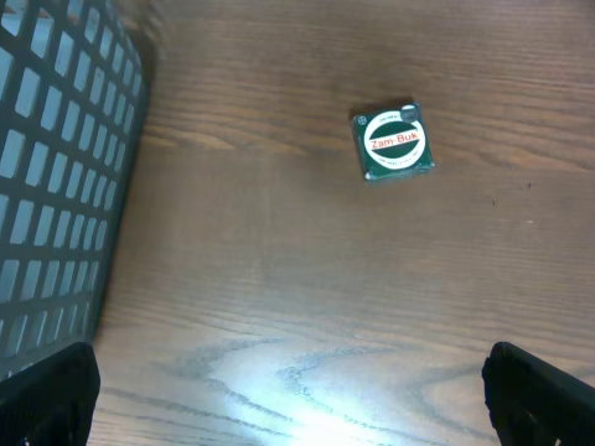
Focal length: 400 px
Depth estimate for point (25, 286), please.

Roughly 9.9 inches

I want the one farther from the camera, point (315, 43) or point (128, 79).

Point (315, 43)

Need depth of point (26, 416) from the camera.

Roughly 2.9 inches

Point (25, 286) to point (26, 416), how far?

Roughly 8.5 inches

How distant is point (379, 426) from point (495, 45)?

Roughly 15.4 inches

